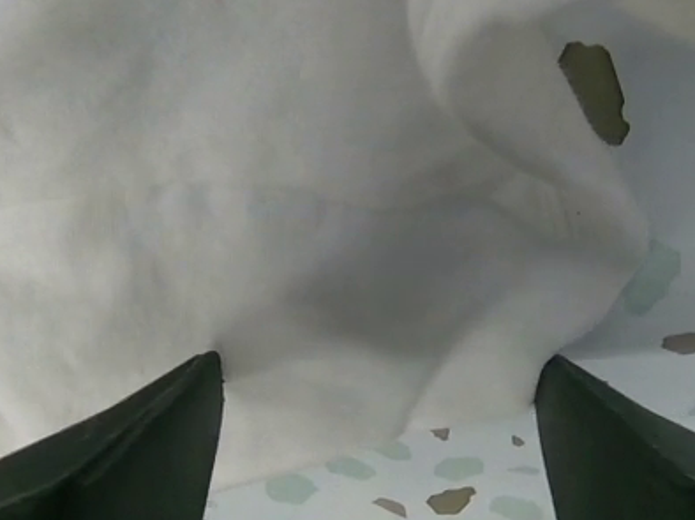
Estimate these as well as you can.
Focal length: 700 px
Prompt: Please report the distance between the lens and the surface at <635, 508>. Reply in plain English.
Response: Seen from the camera, the surface at <635, 508> lies at a depth of 0.086 meters.

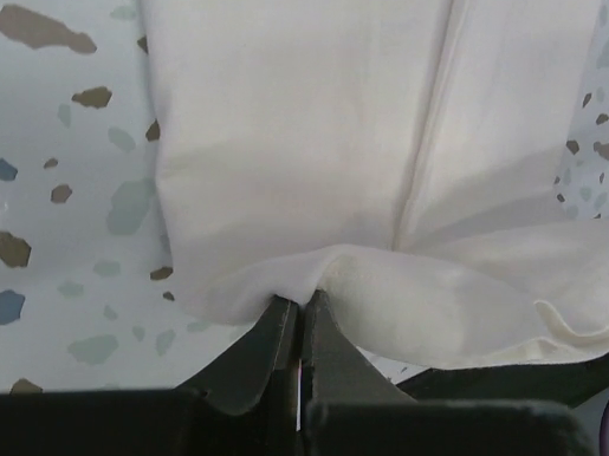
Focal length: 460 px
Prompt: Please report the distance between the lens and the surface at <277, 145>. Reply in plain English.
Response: Seen from the camera, the surface at <277, 145> lies at a depth of 0.212 meters.

